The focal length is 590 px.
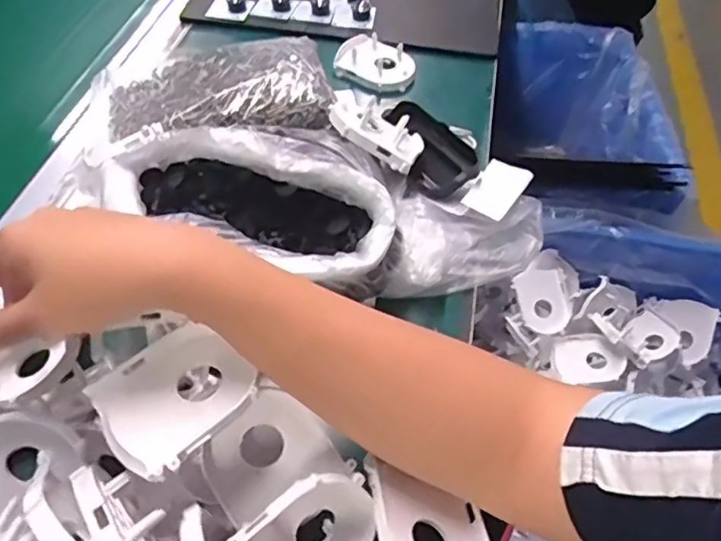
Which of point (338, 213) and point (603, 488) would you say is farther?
point (338, 213)

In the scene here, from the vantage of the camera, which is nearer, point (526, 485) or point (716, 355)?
point (526, 485)

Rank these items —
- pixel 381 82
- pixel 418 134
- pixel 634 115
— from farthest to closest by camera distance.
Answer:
pixel 634 115 > pixel 381 82 > pixel 418 134

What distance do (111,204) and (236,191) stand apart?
0.307 ft

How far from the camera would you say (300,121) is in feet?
1.700

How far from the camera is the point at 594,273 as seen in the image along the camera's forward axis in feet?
2.461

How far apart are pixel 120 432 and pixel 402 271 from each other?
215 mm

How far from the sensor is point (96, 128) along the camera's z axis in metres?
0.536

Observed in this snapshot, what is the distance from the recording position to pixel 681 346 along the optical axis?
72.1cm

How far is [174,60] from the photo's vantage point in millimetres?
570

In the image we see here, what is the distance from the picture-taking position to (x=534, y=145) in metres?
1.131

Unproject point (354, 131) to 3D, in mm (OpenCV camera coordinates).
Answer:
(-5, -112, 479)

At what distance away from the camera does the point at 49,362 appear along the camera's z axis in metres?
0.375

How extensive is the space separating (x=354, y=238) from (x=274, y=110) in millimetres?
150

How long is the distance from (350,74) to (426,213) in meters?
0.217

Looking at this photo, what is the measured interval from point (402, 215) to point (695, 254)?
17.03 inches

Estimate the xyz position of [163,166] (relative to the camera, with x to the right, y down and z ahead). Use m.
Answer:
(-0.156, -0.083, 0.471)

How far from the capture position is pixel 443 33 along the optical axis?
0.772 metres

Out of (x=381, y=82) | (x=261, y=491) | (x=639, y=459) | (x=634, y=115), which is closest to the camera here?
(x=639, y=459)

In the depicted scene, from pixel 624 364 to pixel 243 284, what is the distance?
0.553 metres

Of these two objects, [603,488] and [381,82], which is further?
[381,82]

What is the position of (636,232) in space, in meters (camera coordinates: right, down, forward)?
(0.328, -0.046, 0.704)

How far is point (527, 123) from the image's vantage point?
3.612 feet
